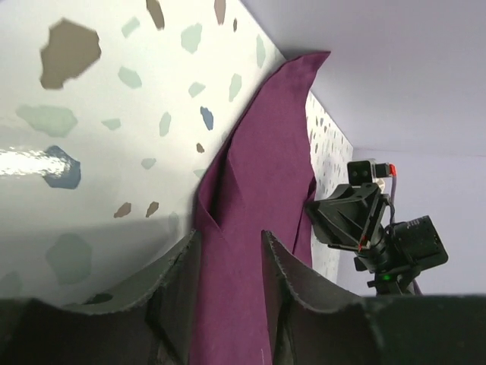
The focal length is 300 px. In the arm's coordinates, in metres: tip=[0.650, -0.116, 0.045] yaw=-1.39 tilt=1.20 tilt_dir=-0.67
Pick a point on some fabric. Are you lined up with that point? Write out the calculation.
Fabric: pixel (257, 186)
Spot straight below the gripper: (196, 227)
Error right in the picture ~ 0.079 m
Error up in the picture ~ 0.009 m
Picture right, in the arm's axes = (cos(yaw), sin(yaw)) = (cos(-1.39), sin(-1.39)) = (0.180, -0.984)
Picture up, in the arm's axes = (-sin(yaw), cos(yaw)) = (0.984, 0.180)
Move = error right * picture right + error up * picture up = 0.079 * (0.180, -0.984) + 0.009 * (0.984, 0.180) = (0.023, -0.076) m
New position = tip + move = (0.650, -0.116) + (0.023, -0.076) = (0.673, -0.192) m
Length of the move = sqrt(0.023**2 + (-0.076)**2) = 0.079 m
Lined up (within 0.02 m)? 0.079 >= 0.02, so no
